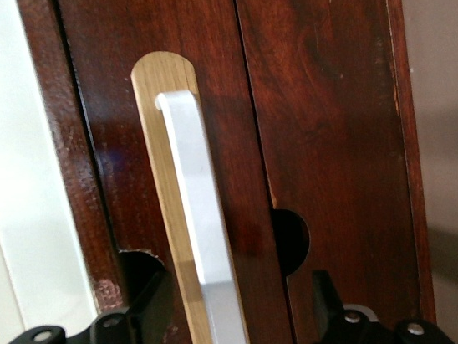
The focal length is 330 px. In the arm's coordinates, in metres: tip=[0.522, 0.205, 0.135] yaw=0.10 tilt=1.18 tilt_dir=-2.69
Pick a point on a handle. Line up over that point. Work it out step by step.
Handle: at (197, 224)
Where the gripper would land: (238, 266)
Gap right in the picture: about 0.007 m (measured in the arm's xy plane; from this camera angle, the point appears left of the landing spot)
Gap up in the picture: about 0.039 m
Picture right, in the arm's axes = (cos(yaw), sin(yaw)) = (cos(0.10), sin(0.10)) = (0.995, 0.100)
Picture up, in the arm's axes = (-sin(yaw), cos(yaw)) = (-0.100, 0.995)
Move = gap right * picture right + gap up * picture up = 0.007 * (0.995, 0.100) + 0.039 * (-0.100, 0.995) = (0.003, 0.040) m
New position = tip + move = (0.522, 0.205) + (0.003, 0.040) = (0.525, 0.245) m
Length of the move = sqrt(0.003^2 + 0.040^2) = 0.040 m
Lined up to begin with (within 0.02 m)? 0.040 >= 0.02, so no
